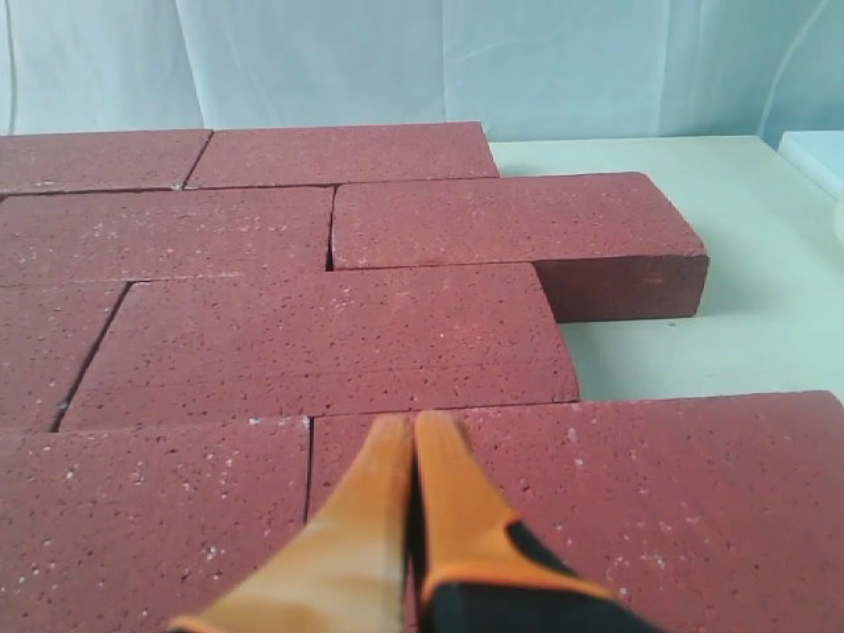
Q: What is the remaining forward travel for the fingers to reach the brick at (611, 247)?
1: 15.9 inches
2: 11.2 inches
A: 2
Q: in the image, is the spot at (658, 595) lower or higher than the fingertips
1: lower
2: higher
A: 1
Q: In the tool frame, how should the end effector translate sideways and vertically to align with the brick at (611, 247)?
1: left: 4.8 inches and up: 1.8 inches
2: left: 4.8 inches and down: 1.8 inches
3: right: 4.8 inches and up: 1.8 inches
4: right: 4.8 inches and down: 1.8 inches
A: 4
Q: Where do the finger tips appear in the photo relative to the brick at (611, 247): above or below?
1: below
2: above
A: 1
